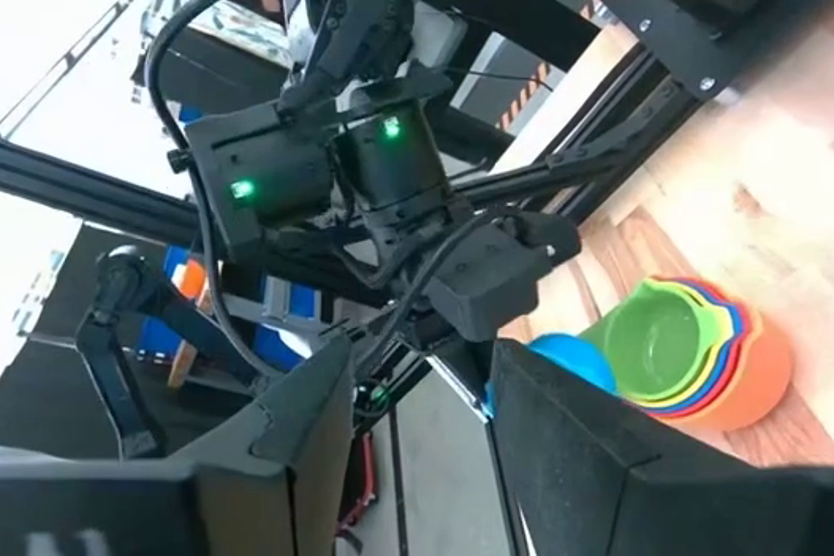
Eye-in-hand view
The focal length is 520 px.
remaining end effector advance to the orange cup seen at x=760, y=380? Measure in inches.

5.2 in

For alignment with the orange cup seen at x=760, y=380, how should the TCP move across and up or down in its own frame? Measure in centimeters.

Right: 18.6 cm, then down: 8.7 cm

